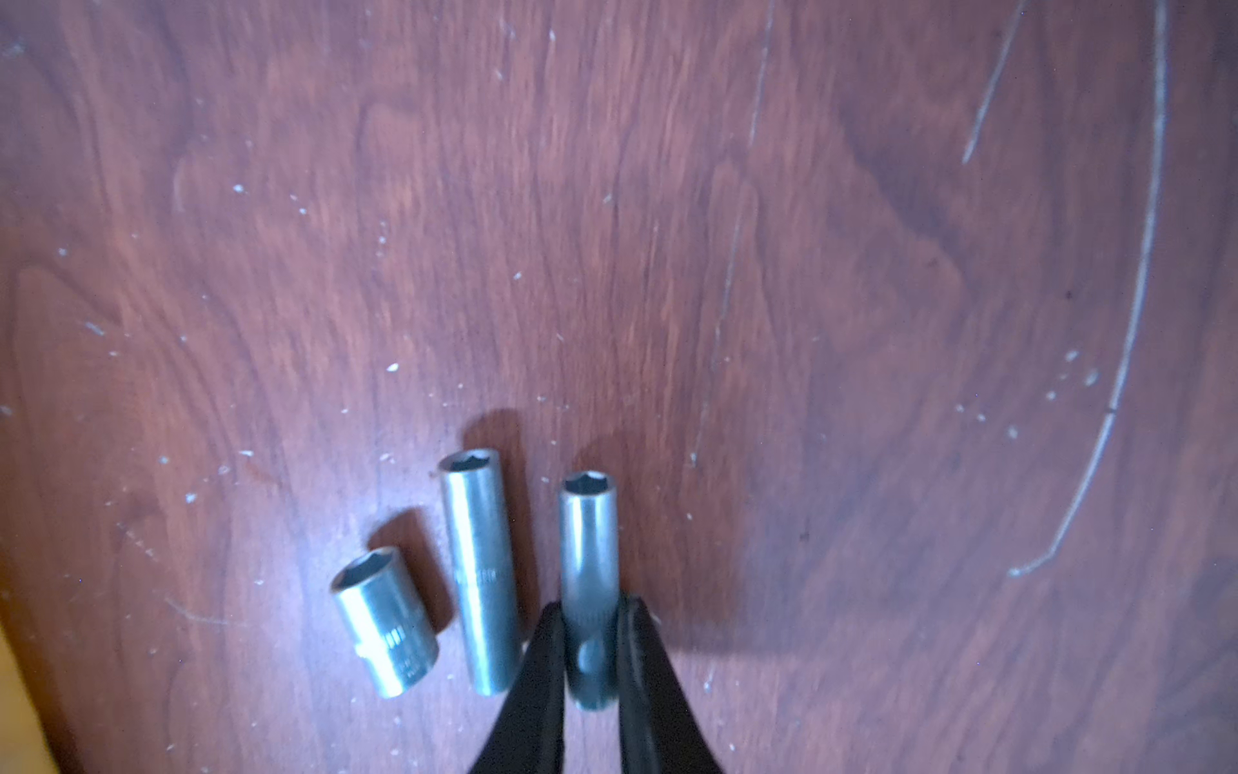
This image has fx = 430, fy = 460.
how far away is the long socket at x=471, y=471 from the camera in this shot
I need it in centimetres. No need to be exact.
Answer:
8
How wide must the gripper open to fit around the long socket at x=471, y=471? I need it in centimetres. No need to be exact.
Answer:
1
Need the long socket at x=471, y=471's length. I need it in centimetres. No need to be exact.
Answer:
5
